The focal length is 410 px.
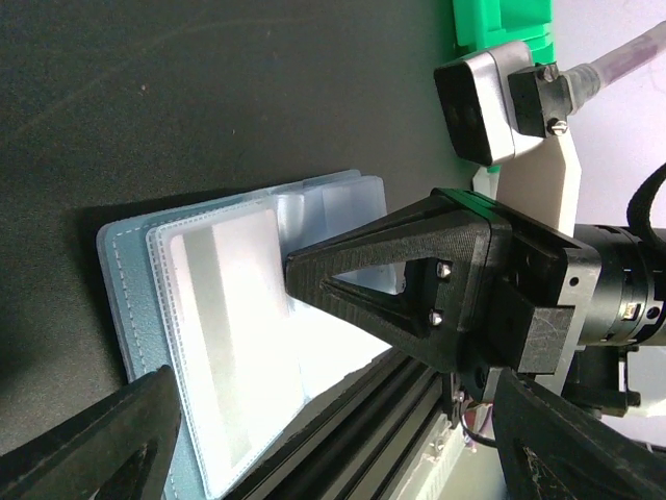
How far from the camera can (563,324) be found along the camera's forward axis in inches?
5.42

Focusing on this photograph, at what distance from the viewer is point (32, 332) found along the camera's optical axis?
10.0cm

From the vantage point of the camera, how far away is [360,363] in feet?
0.680

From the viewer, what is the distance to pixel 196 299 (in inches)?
5.06

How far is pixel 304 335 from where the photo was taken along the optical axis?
0.182 m

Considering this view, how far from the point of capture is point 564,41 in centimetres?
61.8

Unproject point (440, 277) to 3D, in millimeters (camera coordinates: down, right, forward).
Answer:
(10, 41, 159)

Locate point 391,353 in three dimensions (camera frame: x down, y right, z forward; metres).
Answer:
(0.076, 0.044, 0.311)

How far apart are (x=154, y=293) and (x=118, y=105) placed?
55 mm

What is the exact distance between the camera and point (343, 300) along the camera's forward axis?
16.7 centimetres

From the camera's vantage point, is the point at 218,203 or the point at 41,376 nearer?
the point at 41,376

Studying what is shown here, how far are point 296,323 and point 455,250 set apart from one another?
74 mm

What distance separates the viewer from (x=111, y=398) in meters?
0.075

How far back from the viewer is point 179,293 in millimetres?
123

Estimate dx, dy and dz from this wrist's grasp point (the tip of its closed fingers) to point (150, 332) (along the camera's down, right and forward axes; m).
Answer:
(-0.010, -0.054, 0.022)

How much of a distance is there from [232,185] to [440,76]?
0.094 meters

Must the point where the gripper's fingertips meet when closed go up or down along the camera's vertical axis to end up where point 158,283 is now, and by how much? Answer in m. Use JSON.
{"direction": "up", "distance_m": 0.024}

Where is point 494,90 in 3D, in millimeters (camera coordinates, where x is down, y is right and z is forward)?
(-59, 58, 146)

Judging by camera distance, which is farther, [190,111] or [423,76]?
[423,76]

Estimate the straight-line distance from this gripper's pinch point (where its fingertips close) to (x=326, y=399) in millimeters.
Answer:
150

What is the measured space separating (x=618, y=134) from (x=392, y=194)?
20.62 inches

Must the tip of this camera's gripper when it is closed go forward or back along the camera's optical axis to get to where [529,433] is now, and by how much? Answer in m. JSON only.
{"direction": "back", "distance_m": 0.018}

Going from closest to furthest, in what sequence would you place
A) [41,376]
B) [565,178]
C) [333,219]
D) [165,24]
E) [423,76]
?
1. [41,376]
2. [165,24]
3. [565,178]
4. [333,219]
5. [423,76]

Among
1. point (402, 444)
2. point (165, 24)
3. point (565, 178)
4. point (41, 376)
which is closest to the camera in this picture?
point (41, 376)

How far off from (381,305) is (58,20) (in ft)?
0.470

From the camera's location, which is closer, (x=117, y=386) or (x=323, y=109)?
(x=117, y=386)

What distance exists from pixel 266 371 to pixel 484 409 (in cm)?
44.6
